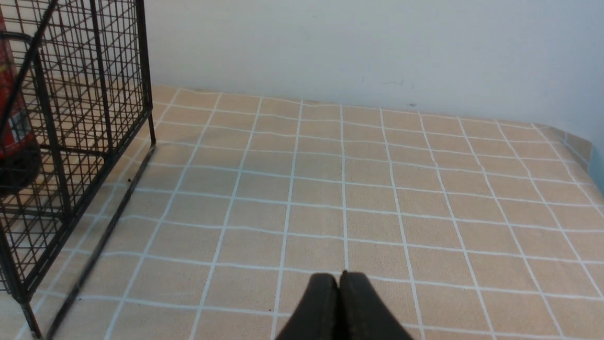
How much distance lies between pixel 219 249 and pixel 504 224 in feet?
0.819

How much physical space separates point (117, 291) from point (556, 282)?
1.057 feet

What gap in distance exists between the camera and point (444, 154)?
1.682ft

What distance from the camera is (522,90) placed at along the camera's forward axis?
1.917 ft

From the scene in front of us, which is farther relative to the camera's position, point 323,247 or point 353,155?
point 353,155

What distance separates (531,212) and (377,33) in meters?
0.267

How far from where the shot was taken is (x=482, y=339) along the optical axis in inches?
12.17

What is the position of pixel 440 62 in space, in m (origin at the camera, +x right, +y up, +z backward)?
(0.168, 0.130, -0.573)

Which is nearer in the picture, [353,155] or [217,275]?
[217,275]

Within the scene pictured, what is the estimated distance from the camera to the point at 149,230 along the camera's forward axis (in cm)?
37.7

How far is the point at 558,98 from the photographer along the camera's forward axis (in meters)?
0.586

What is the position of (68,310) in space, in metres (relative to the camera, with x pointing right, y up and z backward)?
(-0.148, -0.090, -0.308)

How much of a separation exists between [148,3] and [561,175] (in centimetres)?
49.3

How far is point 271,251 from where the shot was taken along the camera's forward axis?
1.203 ft

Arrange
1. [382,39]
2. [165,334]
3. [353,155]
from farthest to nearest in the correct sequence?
[382,39] → [353,155] → [165,334]

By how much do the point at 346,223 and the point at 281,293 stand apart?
0.095 m

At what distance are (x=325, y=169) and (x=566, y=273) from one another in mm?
227

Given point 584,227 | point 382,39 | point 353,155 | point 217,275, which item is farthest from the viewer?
point 382,39

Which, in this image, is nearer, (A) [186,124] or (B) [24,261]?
(B) [24,261]

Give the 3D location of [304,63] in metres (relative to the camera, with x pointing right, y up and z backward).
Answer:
(0.003, 0.130, -0.586)

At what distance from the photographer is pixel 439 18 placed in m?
0.546

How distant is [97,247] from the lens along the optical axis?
0.356 m

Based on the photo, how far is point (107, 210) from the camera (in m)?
0.391
